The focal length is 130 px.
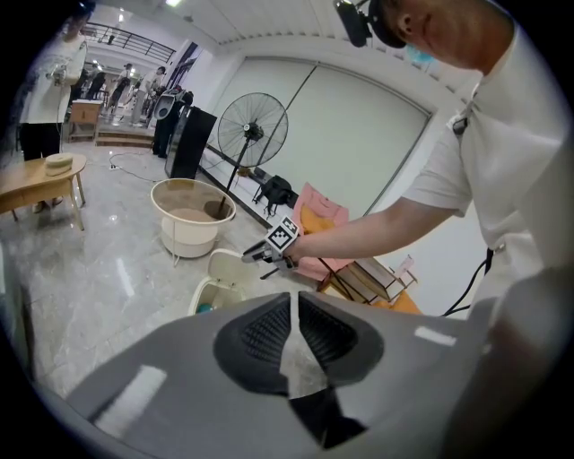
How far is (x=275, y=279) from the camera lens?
4.121 ft

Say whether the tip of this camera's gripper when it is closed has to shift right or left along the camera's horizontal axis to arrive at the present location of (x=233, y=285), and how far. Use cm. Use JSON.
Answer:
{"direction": "left", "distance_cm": 25.8}

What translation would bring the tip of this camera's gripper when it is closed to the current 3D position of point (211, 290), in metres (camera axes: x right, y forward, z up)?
(-0.371, 0.438, -0.239)

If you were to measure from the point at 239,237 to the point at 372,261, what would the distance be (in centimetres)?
153.7

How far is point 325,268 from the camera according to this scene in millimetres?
1115

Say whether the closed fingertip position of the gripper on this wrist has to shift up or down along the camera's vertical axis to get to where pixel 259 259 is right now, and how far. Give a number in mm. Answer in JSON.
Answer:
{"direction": "down", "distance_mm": 43}

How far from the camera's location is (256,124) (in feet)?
3.79

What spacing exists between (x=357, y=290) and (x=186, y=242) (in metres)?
1.81

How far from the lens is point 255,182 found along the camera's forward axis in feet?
6.37

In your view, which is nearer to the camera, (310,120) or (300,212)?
(300,212)

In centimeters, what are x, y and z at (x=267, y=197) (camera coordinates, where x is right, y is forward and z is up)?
(-29.2, 180.9, 42.0)

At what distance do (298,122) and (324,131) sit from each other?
0.41m

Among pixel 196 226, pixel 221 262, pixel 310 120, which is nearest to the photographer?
pixel 221 262

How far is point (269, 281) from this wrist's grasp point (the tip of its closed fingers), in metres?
1.19

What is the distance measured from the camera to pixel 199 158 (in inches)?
66.18

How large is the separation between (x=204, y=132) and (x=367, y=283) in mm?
2760

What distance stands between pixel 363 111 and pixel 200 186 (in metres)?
2.08

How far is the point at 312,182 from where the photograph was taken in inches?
68.64

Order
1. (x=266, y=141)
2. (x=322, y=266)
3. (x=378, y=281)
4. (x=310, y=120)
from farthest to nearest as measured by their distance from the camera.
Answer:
1. (x=310, y=120)
2. (x=378, y=281)
3. (x=266, y=141)
4. (x=322, y=266)

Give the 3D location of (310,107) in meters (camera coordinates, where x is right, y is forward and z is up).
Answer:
(0.303, 1.511, 1.703)

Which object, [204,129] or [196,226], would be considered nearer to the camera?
[196,226]

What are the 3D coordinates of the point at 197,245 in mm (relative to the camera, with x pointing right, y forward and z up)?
(-652, 857, -121)

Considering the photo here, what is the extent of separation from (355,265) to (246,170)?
6.805 feet

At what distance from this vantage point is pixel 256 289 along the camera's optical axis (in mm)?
1057

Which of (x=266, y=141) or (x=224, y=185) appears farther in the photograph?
(x=224, y=185)

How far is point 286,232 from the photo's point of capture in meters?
0.36

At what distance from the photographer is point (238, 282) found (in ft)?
1.81
